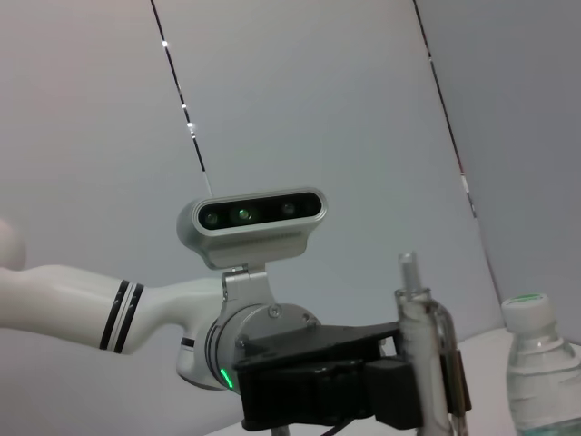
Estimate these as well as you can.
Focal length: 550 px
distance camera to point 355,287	881 millimeters
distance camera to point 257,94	857 millimeters
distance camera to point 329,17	879 millimeters
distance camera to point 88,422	801 millimeters
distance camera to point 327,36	877 millimeters
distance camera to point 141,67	826 millimeters
